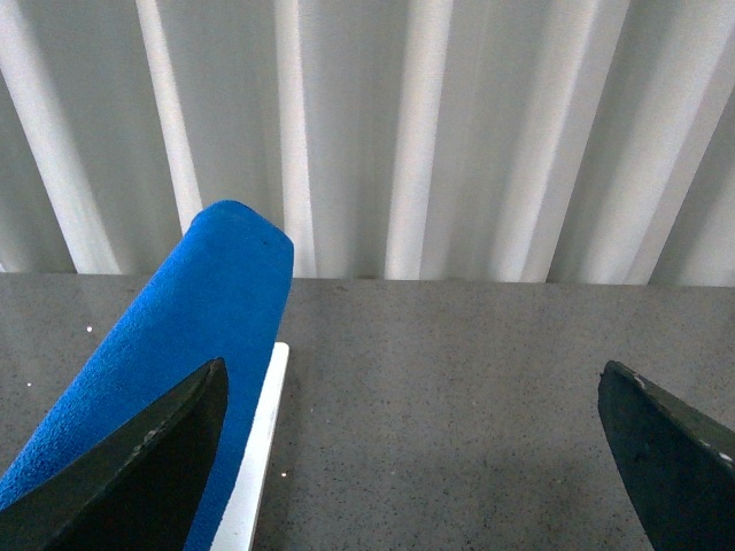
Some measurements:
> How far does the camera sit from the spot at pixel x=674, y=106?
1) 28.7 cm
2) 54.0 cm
2) 54.0 cm
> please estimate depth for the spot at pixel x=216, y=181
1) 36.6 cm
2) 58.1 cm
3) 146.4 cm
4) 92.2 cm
2) 58.1 cm
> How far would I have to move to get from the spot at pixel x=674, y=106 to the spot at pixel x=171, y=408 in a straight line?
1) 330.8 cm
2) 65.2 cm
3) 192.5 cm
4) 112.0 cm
2) 65.2 cm
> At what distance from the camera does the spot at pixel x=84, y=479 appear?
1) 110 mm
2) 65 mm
2) 65 mm
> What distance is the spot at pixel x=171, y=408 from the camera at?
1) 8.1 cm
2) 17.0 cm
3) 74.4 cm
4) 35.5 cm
1) 8.1 cm
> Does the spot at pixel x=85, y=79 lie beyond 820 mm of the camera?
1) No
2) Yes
1) No
